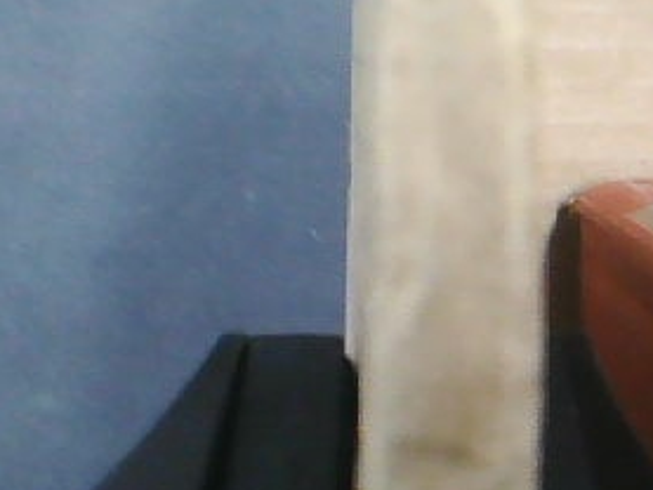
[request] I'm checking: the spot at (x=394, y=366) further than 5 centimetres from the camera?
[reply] Yes.
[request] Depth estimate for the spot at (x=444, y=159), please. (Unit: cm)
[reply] 7.3 centimetres.
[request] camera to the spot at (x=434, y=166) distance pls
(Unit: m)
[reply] 0.073 metres.
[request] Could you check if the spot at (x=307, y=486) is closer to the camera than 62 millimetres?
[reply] No.
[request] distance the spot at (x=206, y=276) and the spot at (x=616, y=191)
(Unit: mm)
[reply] 334 millimetres.
